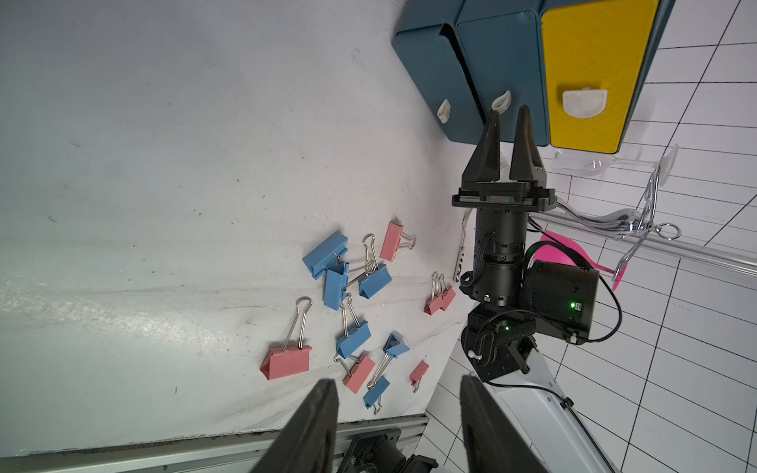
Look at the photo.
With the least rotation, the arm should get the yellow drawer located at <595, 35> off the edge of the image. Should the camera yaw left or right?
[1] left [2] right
1
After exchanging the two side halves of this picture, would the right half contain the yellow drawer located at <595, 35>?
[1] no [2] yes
1
